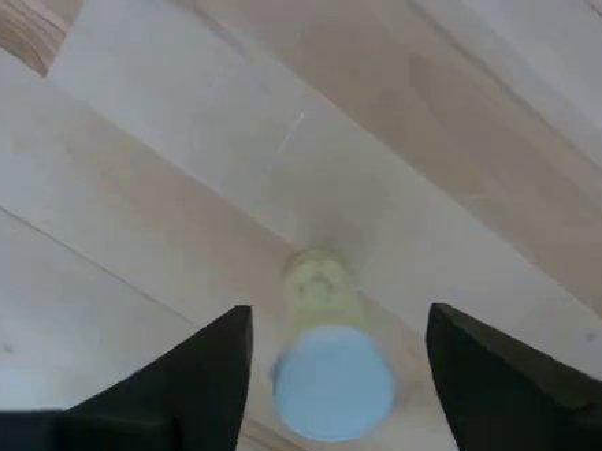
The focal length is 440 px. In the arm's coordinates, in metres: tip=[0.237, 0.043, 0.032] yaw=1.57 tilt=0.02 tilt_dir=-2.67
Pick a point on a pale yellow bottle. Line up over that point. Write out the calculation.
Pale yellow bottle: at (331, 375)
Going straight down, the gripper lands at: (342, 323)
Gap right in the image ≈ -0.004 m
Gap up in the image ≈ -0.003 m
Image right, in the arm's axes = (cos(yaw), sin(yaw)) = (cos(1.57), sin(1.57)) = (0.001, 1.000)
Image up, in the arm's axes = (-sin(yaw), cos(yaw)) = (-1.000, 0.001)
Move = gap right × image right + gap up × image up = -0.004 × (0.001, 1.000) + (-0.003) × (-1.000, 0.001) = (0.003, -0.004) m
Goal = tip + move = (0.237, 0.043) + (0.003, -0.004) = (0.240, 0.039) m
Length of the move = √(0.003² + (-0.004)²) = 0.005 m
Lined up before the move (within 0.02 m)? 0.005 < 0.02, so yes
